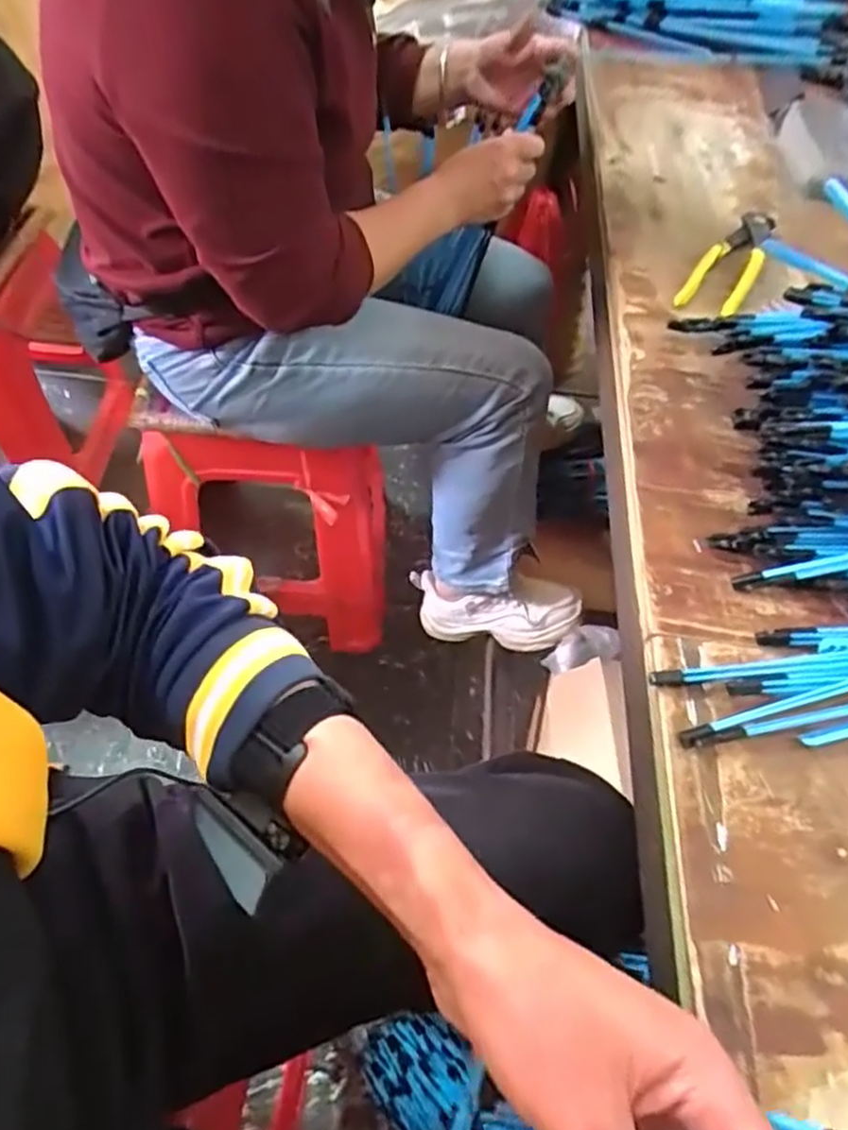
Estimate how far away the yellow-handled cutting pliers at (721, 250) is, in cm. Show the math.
Opposite edges: (747, 213), (684, 307)
True span across the line of sight ~ 9.9 cm
Span in pixels = sqrt((747 - 684)**2 + (307 - 213)**2) = 113 px
Focal length ~ 710 px
Distance = focal length * true span / span in pixels = 710 * 9.9 / 113 = 62.2 cm
